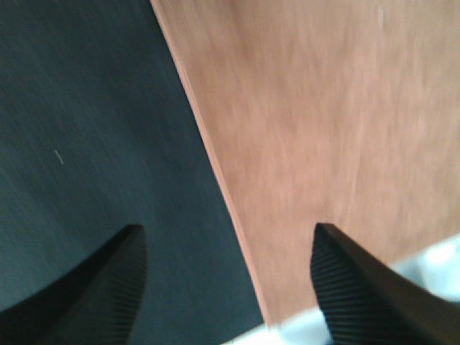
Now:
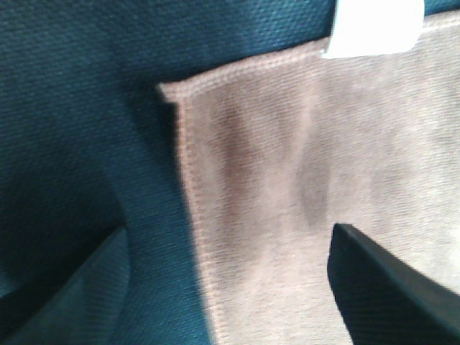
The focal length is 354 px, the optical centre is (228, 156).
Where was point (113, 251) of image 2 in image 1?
on the gripper
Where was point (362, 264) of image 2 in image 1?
on the gripper
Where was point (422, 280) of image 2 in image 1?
on the gripper
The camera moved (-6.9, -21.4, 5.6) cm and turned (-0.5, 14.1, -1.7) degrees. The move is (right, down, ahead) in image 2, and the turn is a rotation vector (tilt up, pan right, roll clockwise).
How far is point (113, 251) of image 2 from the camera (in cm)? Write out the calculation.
In image 1: it moves with the camera, so can't triangulate
Depth by eye ≈ 10.4 cm
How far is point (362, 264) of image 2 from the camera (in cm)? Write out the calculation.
In image 1: it moves with the camera, so can't triangulate
Depth by eye ≈ 9.7 cm
